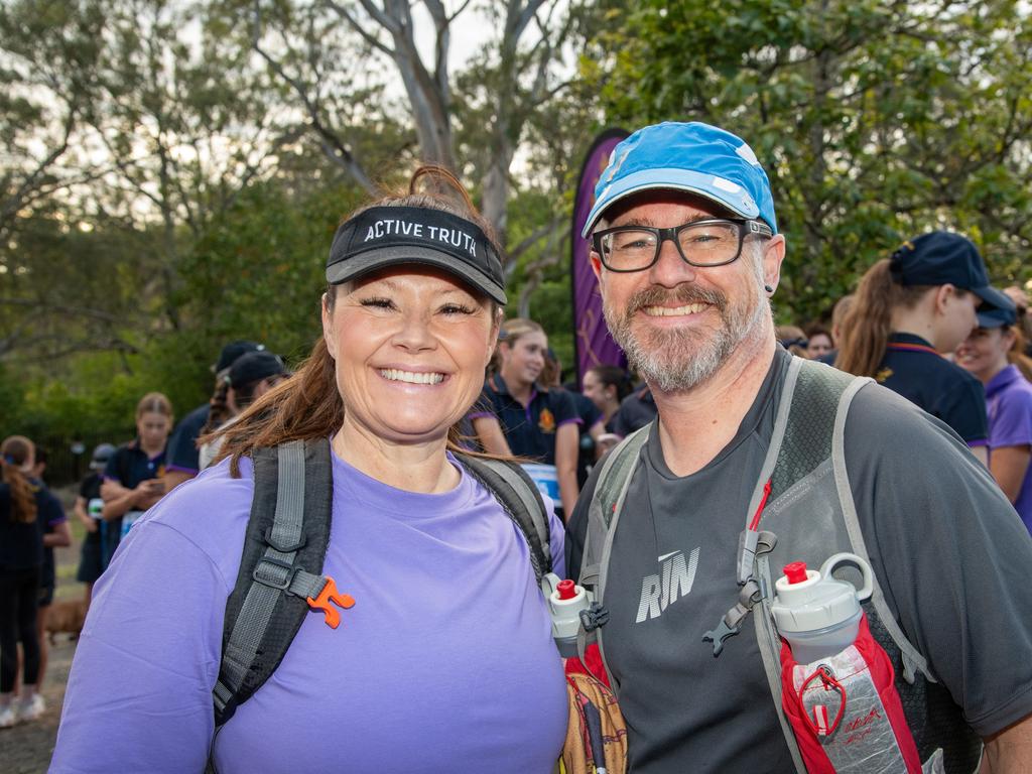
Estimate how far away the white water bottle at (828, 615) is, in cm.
151.0
